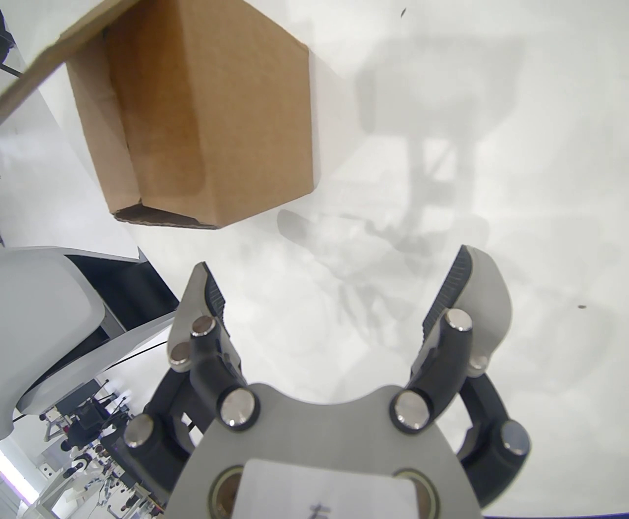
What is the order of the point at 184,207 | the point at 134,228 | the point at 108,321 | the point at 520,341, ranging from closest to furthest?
the point at 184,207, the point at 520,341, the point at 134,228, the point at 108,321

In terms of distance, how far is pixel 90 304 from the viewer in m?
0.326

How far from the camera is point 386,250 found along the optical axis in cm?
14.9

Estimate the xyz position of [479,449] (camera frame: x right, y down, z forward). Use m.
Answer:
(0.043, 0.057, 0.062)

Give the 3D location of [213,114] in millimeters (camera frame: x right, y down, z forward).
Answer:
(-37, -44, 76)

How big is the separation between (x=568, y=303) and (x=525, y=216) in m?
0.054

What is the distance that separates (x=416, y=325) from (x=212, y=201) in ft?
0.479

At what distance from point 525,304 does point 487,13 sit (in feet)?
0.462

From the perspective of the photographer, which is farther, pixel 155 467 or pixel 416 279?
pixel 416 279

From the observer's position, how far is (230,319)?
0.251 m

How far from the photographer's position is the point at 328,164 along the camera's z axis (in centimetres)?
14.3

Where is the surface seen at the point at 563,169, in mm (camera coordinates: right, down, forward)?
(106, -34, 100)

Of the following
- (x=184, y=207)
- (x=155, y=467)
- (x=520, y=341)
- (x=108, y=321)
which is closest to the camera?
(x=155, y=467)

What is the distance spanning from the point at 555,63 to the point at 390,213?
9.2 centimetres

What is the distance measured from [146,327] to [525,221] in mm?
643

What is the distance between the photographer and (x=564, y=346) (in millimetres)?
126

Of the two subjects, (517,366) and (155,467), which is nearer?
(155,467)

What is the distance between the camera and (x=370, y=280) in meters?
0.162

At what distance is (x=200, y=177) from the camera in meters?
0.079

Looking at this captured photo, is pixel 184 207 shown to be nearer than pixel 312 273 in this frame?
Yes

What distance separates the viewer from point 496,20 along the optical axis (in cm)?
9.1

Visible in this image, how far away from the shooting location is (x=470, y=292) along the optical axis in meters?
0.082

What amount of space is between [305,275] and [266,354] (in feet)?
0.399
